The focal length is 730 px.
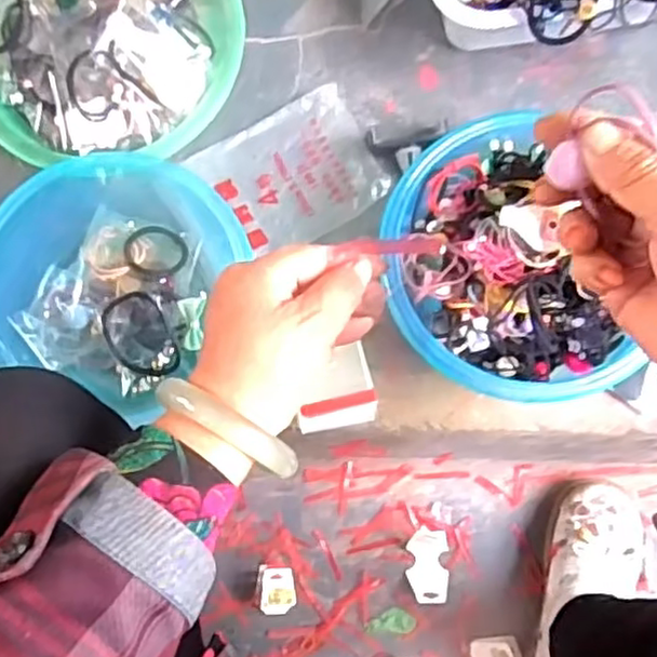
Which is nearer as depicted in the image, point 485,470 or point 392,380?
point 392,380

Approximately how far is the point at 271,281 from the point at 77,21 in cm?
41.7

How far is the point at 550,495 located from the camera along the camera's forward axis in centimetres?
78.8

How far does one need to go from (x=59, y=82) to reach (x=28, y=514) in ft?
1.404

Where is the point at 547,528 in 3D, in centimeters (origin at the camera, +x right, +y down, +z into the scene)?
(22.8, 21.8, 77.5)

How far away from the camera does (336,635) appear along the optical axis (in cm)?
73.2

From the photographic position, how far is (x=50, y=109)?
631 mm

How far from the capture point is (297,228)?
0.674m

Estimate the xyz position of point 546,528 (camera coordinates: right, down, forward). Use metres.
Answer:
(0.227, 0.218, 0.775)

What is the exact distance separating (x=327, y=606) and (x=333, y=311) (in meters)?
0.499

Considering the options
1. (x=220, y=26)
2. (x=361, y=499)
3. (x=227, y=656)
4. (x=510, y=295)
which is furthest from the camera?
(x=361, y=499)

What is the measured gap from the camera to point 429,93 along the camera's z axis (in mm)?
718

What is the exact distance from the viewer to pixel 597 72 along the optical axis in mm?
728

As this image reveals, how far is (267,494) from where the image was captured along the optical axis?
76.6 cm

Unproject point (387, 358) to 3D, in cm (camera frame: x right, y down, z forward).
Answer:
(4.6, 3.1, 63.0)

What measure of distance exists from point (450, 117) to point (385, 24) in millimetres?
107

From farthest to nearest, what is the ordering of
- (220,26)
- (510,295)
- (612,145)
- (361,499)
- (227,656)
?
1. (361,499)
2. (220,26)
3. (510,295)
4. (227,656)
5. (612,145)

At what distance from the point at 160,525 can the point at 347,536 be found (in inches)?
19.84

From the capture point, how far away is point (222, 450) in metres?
0.312

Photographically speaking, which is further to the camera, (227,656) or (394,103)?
(394,103)

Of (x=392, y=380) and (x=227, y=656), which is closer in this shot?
(x=227, y=656)

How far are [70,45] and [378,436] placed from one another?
16.55 inches

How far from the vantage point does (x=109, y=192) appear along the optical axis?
0.636m
